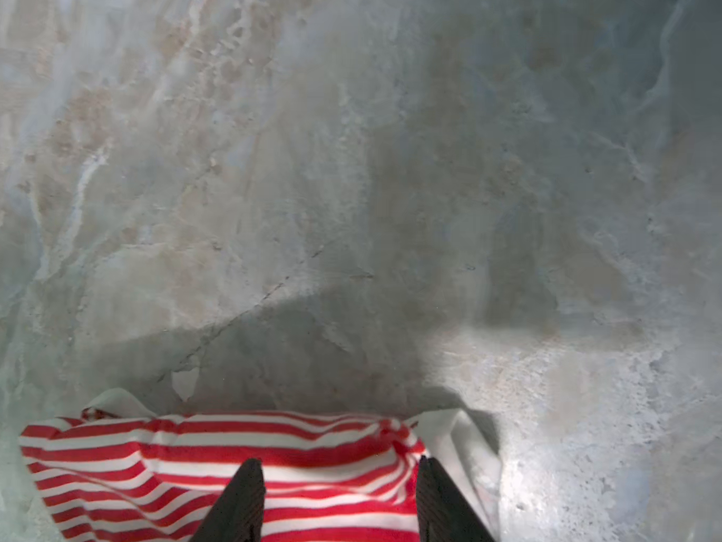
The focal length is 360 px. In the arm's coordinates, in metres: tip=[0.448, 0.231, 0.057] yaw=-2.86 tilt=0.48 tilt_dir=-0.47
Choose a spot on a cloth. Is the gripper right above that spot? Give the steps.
Cloth: pixel (146, 473)
Where the gripper would land: (378, 392)
Gap right in the image ≈ -0.095 m
Gap up in the image ≈ -0.037 m
Image right, in the arm's axes = (cos(yaw), sin(yaw)) = (cos(-2.86), sin(-2.86)) = (-0.961, -0.278)
Image up, in the arm's axes = (-sin(yaw), cos(yaw)) = (0.278, -0.961)
Move = gap right × image right + gap up × image up = -0.095 × (-0.961, -0.278) + (-0.037) × (0.278, -0.961) = (0.081, 0.062) m
Goal = tip + move = (0.448, 0.231) + (0.081, 0.062) = (0.529, 0.293) m
Distance to move = √(0.081² + 0.062²) = 0.102 m
Lined up (within 0.02 m)? 0.102 ≥ 0.02, so no
